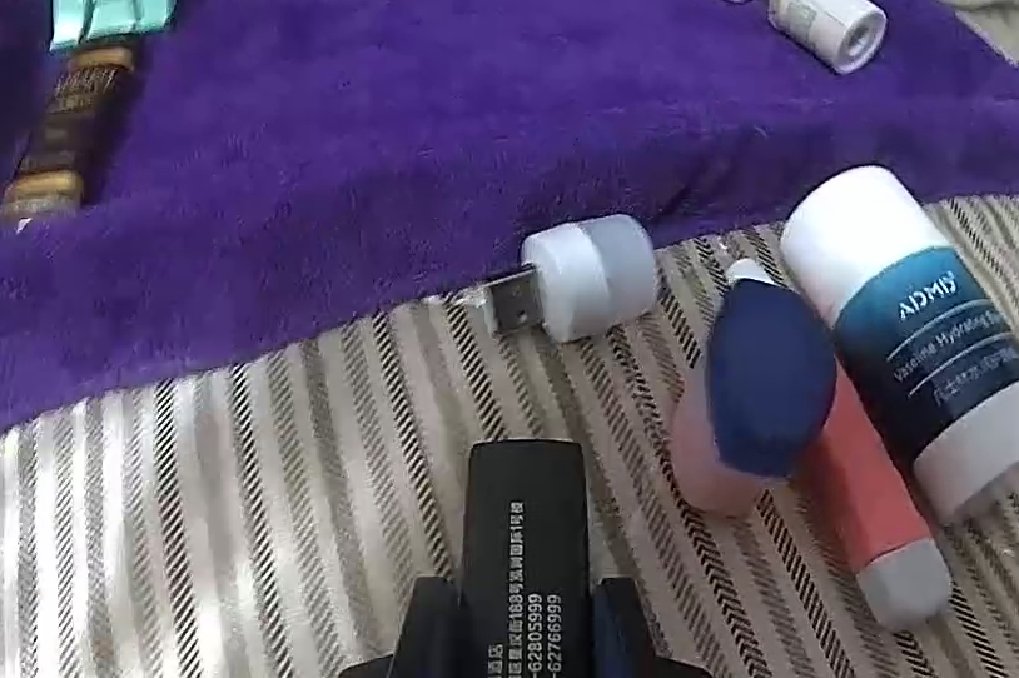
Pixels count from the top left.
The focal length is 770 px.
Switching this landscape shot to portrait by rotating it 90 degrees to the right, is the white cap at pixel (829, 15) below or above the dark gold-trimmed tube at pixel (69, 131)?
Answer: Below.
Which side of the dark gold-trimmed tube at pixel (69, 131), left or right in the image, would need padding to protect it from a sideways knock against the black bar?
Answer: Right.
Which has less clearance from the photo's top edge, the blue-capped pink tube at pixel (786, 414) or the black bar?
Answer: The blue-capped pink tube.
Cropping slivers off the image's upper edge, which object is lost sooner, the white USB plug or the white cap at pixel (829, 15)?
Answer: The white cap.
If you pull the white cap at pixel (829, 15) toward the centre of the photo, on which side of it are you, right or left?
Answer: Left.
